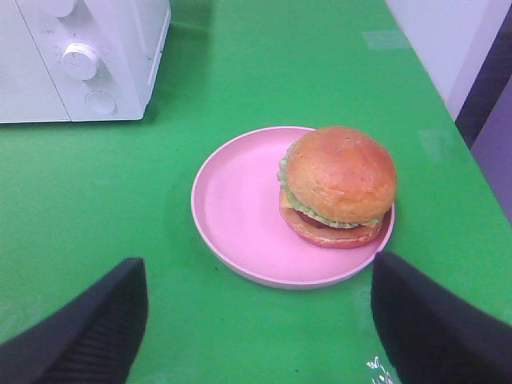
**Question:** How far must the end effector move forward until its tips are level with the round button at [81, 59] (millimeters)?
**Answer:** 346

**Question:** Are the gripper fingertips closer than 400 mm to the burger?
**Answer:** yes

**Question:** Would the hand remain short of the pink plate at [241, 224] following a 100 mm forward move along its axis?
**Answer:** yes

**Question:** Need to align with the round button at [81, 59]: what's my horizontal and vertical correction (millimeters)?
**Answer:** left by 178; up by 37

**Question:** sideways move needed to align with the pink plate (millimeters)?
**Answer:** left by 10

